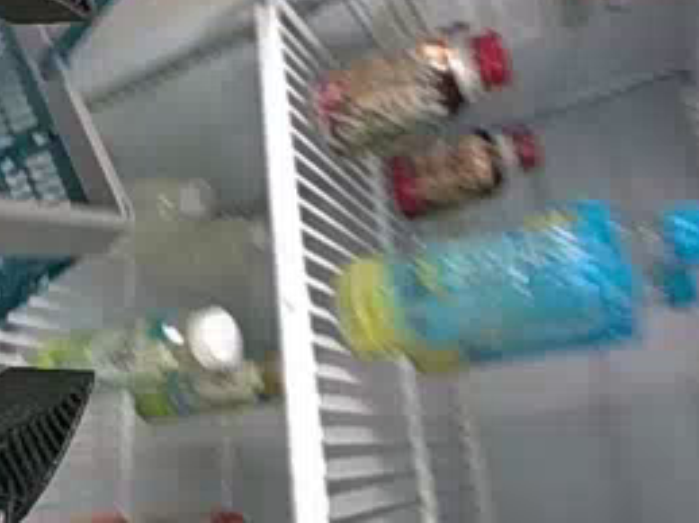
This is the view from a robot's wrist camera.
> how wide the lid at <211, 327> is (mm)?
37 millimetres
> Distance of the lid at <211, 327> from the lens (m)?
0.419 metres
